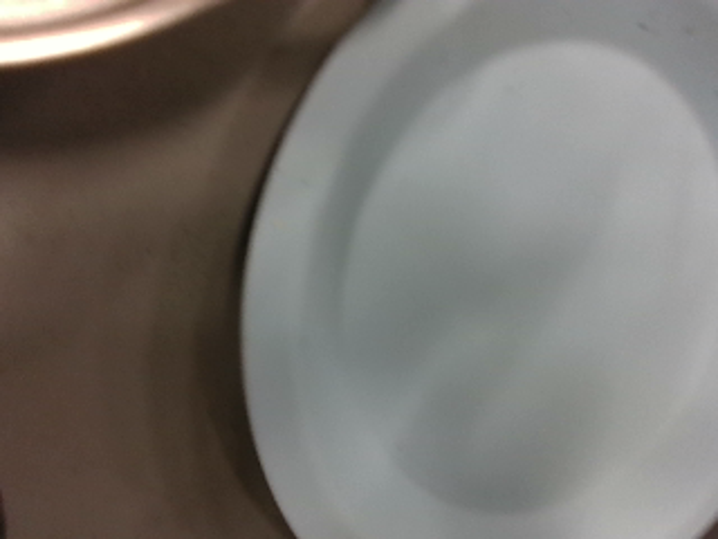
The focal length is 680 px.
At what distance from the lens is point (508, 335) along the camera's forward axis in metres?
0.163

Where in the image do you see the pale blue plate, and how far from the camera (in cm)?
[483,281], 15.7 cm

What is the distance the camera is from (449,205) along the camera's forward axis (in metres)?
0.149

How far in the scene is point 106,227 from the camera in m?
0.122

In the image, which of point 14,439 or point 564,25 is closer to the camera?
point 14,439

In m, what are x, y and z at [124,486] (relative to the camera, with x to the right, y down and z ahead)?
(-0.047, 0.042, 0.133)

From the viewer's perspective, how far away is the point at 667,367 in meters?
0.186

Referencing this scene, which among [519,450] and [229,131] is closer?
[229,131]

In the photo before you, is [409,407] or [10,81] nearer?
[10,81]

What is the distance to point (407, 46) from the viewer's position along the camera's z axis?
0.414 feet

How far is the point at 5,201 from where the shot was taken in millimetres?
115

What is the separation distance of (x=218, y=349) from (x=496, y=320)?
65 mm

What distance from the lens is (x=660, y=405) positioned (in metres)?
0.188

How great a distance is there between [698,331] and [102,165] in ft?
0.512

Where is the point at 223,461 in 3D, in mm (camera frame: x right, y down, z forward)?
(-30, 39, 140)

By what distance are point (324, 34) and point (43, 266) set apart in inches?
2.59

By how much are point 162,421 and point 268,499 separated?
30 millimetres

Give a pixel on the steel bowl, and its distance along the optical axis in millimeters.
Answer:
[90, 23], 108 millimeters

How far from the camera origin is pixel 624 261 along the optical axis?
17.3 centimetres
